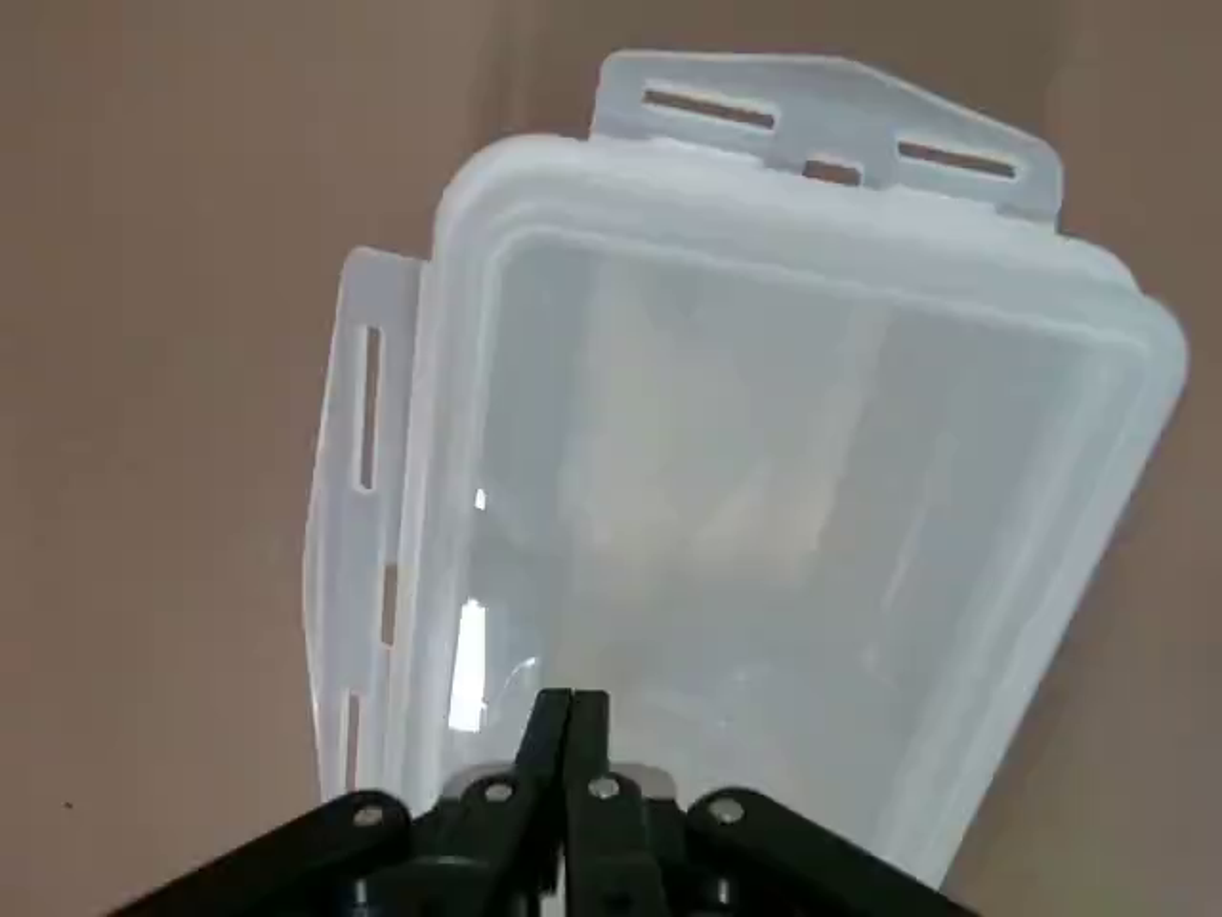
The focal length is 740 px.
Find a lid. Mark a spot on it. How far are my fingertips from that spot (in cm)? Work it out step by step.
Where the fingertips would meet: at (573, 721), depth: about 15.6 cm
Lid: at (774, 457), depth: about 26.0 cm
Ahead = object depth - fingertip depth = 26.0 - 15.6 = 10.4 cm
Right of the fingertips: about 6.5 cm
Down from the fingertips: about -5.6 cm
Total distance = sqrt(ahead^2 + right^2 + down^2) = sqrt(10.4^2 + 6.5^2 + (-5.6)^2) = 13.5 cm
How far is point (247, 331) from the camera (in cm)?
26.4
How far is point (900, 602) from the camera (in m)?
0.267
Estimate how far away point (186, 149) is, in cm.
24.1
